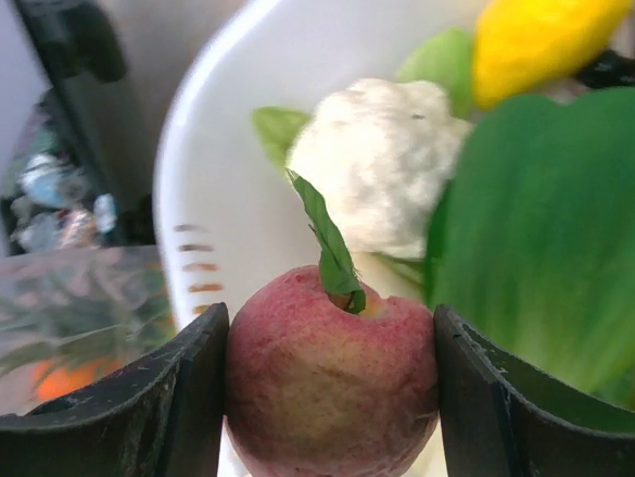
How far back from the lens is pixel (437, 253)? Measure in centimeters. Roughly 21.5 cm from the viewpoint.
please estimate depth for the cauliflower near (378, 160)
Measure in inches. 9.7 in.
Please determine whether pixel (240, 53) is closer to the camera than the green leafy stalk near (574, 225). no
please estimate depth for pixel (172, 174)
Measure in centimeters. Depth: 26.7 cm.
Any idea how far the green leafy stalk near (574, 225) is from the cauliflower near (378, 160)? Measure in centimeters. Close to 10.6 cm.
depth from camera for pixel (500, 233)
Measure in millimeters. Approximately 188 mm.
